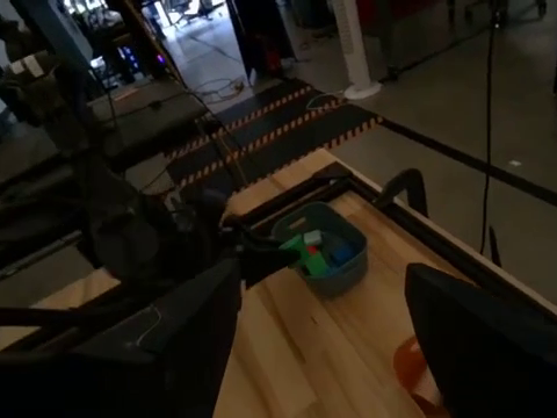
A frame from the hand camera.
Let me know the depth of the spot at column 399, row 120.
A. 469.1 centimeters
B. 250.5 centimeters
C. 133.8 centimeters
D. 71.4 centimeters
B.
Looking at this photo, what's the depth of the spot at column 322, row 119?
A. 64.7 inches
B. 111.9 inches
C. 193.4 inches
B.
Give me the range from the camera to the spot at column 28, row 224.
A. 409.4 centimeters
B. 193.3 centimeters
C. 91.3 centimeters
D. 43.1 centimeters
C.
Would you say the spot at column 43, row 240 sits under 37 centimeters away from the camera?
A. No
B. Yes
A.
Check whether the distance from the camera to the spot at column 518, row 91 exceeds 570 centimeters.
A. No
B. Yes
A.
